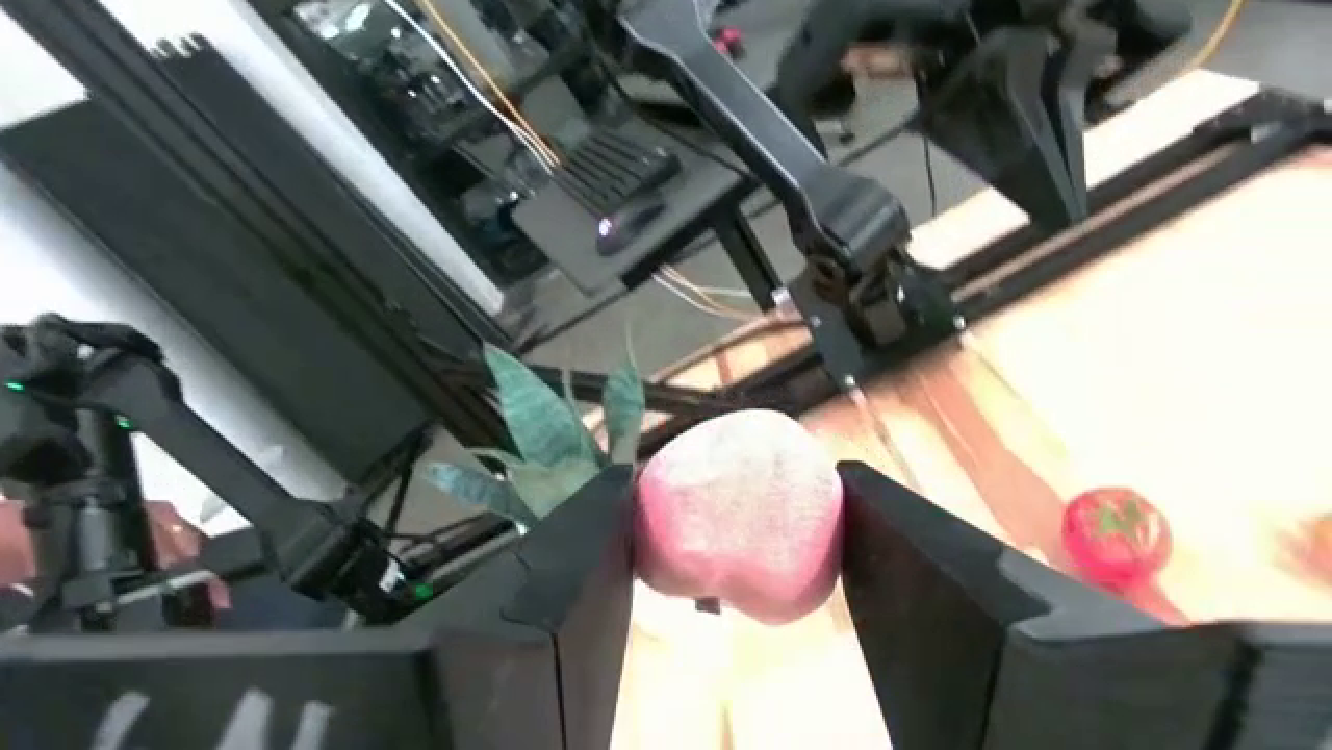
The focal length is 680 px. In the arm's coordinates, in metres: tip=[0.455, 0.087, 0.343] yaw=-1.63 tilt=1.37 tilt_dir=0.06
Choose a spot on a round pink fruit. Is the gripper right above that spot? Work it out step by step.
Round pink fruit: pixel (741, 511)
Spot straight below the gripper: (744, 491)
Error right in the picture: about 0.004 m
Error up in the picture: about -0.013 m
Picture right, in the arm's axes = (cos(yaw), sin(yaw)) = (cos(-1.63), sin(-1.63)) = (-0.059, -0.998)
Picture up, in the arm's axes = (-sin(yaw), cos(yaw)) = (0.998, -0.059)
Move = error right * picture right + error up * picture up = 0.004 * (-0.059, -0.998) + (-0.013) * (0.998, -0.059) = (-0.013, -0.003) m
Goal = tip + move = (0.455, 0.087) + (-0.013, -0.003) = (0.442, 0.084) m
Length of the move = sqrt((-0.013)^2 + (-0.003)^2) = 0.013 m
Lined up (within 0.02 m)? 0.013 < 0.02, so yes
